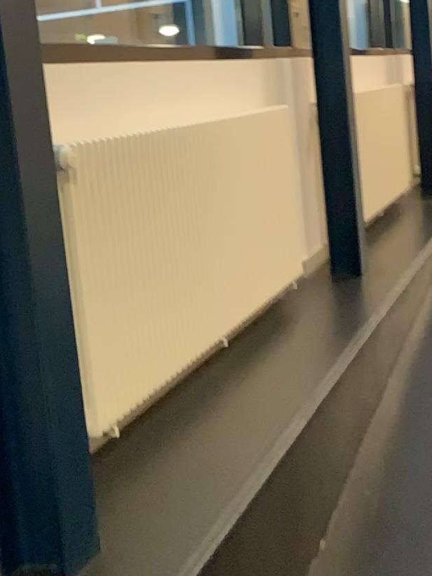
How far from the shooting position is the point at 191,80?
396 cm

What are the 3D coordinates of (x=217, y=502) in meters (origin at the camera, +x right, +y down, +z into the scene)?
(0.00, 0.49, 2.53)

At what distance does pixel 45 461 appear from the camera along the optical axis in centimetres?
221

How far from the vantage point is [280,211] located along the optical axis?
14.7ft

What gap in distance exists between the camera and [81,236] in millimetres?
2773

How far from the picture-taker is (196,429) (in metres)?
3.12

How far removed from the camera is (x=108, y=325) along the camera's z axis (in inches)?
114

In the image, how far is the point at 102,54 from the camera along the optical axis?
3.19 m

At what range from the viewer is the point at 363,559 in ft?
10.2

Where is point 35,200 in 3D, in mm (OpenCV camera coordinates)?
(-355, -172, 2152)

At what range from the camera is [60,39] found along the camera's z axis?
3.00 m
